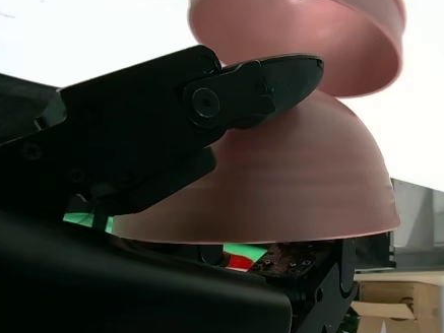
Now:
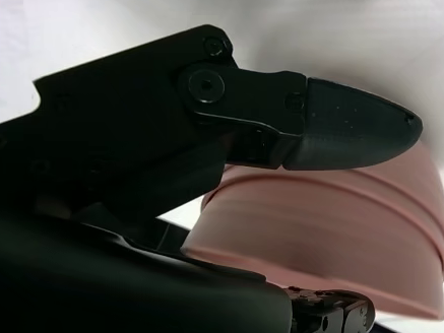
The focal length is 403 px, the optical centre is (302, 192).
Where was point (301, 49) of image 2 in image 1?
out of view
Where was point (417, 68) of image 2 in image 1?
out of view
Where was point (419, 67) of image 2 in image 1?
out of view
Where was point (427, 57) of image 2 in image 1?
out of view
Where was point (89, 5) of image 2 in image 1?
out of view
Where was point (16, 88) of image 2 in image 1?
out of view
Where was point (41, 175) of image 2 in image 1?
on the gripper
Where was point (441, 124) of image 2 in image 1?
out of view
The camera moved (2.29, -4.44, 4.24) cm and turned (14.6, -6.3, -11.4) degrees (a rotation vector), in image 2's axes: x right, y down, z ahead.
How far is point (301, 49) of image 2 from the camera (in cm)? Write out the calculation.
In image 1: out of view, so can't triangulate
Depth: about 18.9 cm
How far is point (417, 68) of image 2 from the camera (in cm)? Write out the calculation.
In image 1: out of view, so can't triangulate
Depth: about 18.0 cm
